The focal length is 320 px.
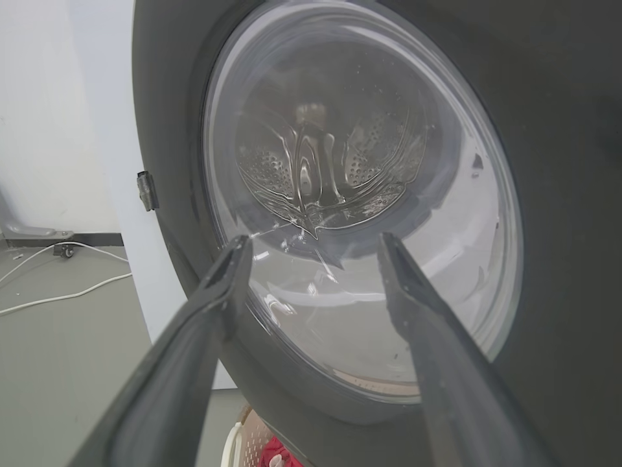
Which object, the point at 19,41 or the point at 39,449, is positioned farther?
the point at 19,41

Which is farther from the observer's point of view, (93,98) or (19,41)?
(19,41)

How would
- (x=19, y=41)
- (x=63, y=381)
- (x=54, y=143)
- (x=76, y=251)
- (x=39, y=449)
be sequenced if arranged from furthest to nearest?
(x=76, y=251) > (x=54, y=143) > (x=19, y=41) > (x=63, y=381) > (x=39, y=449)

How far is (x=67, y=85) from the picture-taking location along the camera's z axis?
0.858 m

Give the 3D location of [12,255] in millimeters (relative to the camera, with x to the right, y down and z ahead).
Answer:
(-1015, 74, 1073)

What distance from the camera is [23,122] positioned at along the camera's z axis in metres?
0.904

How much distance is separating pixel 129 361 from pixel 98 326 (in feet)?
0.552

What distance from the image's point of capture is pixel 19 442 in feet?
1.834

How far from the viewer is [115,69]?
13.59 inches

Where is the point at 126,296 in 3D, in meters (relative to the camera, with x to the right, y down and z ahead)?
(-0.525, 0.178, 0.913)

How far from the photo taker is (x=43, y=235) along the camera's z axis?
3.488 feet

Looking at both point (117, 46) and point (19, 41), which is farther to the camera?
point (19, 41)

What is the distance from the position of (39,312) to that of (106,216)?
0.353m

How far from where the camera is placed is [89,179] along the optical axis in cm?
100.6

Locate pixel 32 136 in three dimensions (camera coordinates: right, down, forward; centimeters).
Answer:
(-82.6, -28.7, 92.7)

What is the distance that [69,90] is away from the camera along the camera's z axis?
0.864 meters

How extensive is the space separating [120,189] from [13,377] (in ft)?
1.961

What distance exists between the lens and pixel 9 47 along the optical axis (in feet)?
2.621

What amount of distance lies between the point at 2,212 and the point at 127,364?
0.773 m

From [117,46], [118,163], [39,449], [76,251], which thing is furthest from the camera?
[76,251]

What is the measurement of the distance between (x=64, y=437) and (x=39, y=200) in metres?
0.799

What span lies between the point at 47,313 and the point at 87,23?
82.1 centimetres

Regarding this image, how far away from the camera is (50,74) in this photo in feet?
2.757
